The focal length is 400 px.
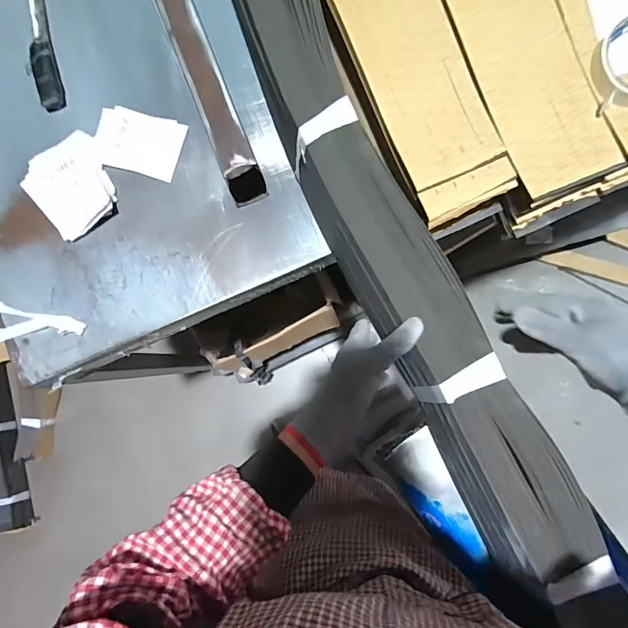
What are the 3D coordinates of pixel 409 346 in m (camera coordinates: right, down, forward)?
(0.087, 0.032, 0.369)

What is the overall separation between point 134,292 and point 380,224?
0.323 meters

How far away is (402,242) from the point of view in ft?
1.358

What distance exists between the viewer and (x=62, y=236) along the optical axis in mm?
522

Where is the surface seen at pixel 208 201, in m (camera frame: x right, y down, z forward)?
(-0.138, -0.141, 0.528)

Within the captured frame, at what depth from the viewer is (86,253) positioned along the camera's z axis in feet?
1.724

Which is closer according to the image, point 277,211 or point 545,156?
point 545,156

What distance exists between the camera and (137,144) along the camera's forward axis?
53.9 centimetres

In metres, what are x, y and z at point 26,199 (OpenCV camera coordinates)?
(-0.390, -0.152, 0.537)

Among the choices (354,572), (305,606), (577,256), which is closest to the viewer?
(305,606)

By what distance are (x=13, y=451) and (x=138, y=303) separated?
1.285 meters

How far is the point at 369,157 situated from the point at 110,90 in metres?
0.374

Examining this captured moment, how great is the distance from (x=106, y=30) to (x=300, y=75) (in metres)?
0.318

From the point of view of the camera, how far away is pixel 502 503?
1.224ft

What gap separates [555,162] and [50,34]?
2.099 ft

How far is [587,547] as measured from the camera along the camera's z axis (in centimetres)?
36.7

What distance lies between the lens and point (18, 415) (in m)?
1.306

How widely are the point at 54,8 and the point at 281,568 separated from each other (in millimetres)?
751

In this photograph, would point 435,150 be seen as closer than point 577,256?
Yes

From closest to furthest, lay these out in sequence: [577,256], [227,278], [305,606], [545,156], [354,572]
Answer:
[305,606] → [354,572] → [545,156] → [227,278] → [577,256]

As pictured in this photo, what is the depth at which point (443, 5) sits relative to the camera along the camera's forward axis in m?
0.469

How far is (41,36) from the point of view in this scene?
55.6 cm

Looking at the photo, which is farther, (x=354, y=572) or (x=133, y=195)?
(x=133, y=195)
